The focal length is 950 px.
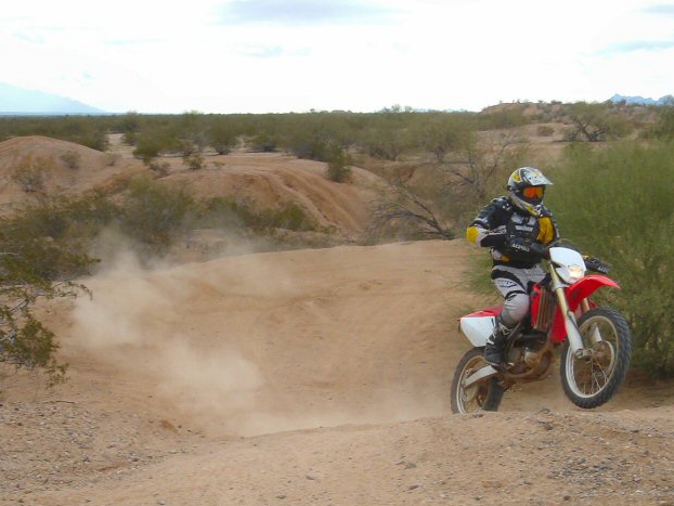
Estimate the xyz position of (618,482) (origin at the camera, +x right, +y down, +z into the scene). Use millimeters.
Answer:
(1893, 1545, 6247)

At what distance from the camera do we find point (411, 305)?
1665cm

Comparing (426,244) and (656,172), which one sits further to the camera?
(426,244)

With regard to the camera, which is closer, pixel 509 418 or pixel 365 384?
pixel 509 418

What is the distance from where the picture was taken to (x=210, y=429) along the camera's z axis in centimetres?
1166

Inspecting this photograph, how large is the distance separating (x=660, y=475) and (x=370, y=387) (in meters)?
7.85

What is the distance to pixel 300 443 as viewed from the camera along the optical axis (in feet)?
26.6

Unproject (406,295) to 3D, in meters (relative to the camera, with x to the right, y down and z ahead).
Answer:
(1.26, 0.76, 17.10)

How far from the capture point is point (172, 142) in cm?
4279

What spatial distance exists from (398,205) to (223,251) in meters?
5.30

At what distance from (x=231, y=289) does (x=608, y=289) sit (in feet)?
23.6

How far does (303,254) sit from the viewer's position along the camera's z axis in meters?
19.1

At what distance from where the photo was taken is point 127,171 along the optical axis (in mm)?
35407

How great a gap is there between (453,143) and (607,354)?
2156cm

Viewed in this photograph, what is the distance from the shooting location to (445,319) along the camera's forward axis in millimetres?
15940

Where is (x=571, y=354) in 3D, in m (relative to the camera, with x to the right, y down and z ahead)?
(2.01, 0.87, 8.02)

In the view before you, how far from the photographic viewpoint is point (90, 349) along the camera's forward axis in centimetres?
1416

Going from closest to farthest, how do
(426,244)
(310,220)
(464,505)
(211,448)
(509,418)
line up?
(464,505), (509,418), (211,448), (426,244), (310,220)

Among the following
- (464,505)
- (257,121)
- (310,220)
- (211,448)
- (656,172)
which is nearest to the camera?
(464,505)

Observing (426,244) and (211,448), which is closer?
(211,448)

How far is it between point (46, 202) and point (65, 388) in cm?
1089

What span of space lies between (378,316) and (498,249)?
769cm

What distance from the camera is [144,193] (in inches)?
860
